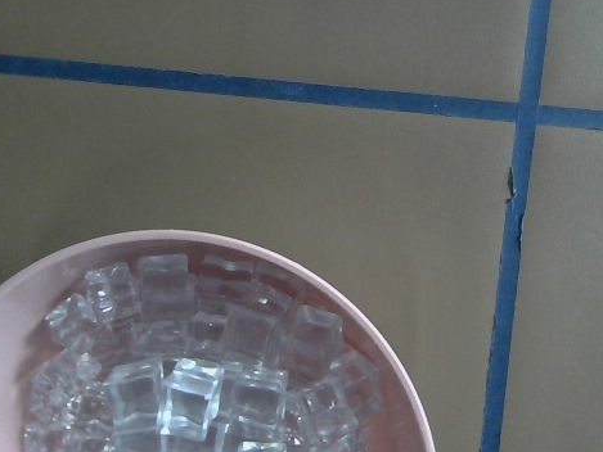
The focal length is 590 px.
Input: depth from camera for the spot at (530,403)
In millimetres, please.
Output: 312 millimetres
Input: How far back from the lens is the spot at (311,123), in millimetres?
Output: 311 millimetres
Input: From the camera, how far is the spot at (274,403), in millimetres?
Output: 269 millimetres
